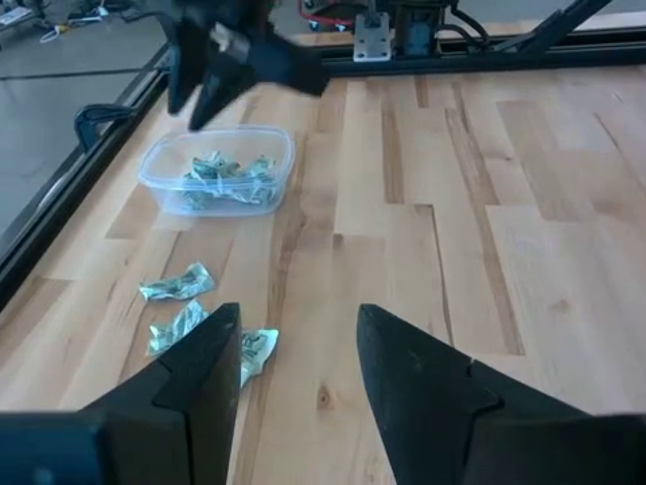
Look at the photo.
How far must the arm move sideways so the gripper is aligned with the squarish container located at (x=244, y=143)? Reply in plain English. Roughly 3.0cm to the left for the squarish container located at (x=244, y=143).
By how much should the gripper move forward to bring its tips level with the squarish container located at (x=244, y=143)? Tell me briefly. 39.9cm in the pointing direction.
